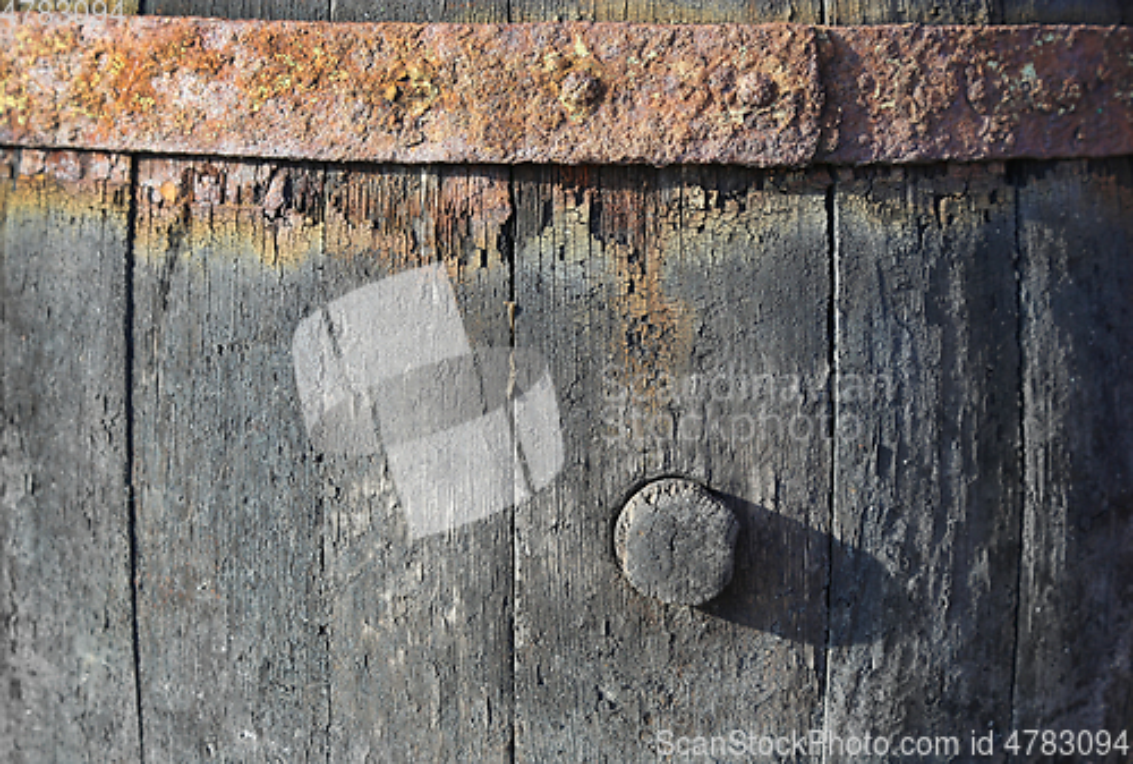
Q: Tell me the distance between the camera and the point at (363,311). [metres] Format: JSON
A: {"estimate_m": 0.402}
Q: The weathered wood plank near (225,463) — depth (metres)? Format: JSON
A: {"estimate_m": 0.410}
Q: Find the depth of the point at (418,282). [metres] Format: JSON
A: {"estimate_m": 0.402}
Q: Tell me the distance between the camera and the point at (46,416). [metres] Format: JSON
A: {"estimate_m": 0.419}
